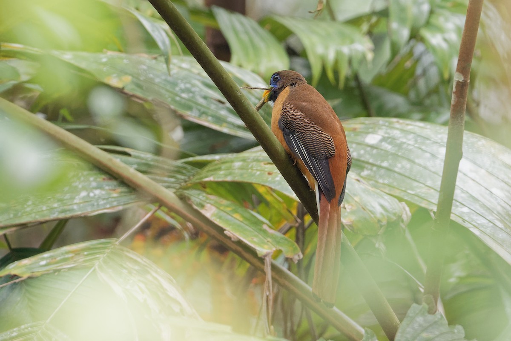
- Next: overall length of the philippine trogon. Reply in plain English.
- Roughly 26.5 centimeters at its longest.
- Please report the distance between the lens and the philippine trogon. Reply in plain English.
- I'd estimate 69.6 centimeters.
